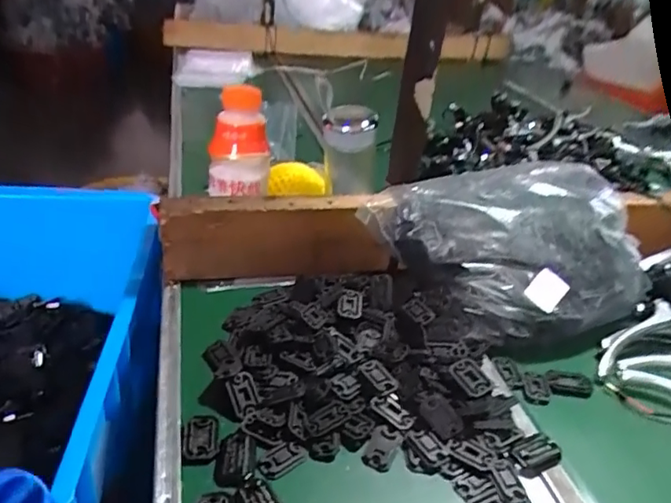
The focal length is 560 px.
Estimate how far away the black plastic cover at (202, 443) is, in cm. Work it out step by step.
Edges: (199, 415), (199, 465)
Actual size ≈ 3.8 cm
Size in the image = 465 − 415 = 50 px
Depth = focal length × actual size / size in the image = 560 × 3.8 / 50 = 42.6 cm
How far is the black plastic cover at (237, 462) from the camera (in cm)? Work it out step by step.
Edges: (239, 430), (222, 487)
Actual size ≈ 4.4 cm
Size in the image = √((239 − 222)² + (487 − 430)²) = 59 px
Depth = focal length × actual size / size in the image = 560 × 4.4 / 59 = 41.8 cm
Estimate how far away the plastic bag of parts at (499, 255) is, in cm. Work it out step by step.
Edges: (356, 215), (626, 215)
Actual size ≈ 29.0 cm
Size in the image = 626 − 356 = 270 px
Depth = focal length × actual size / size in the image = 560 × 29.0 / 270 = 60.1 cm
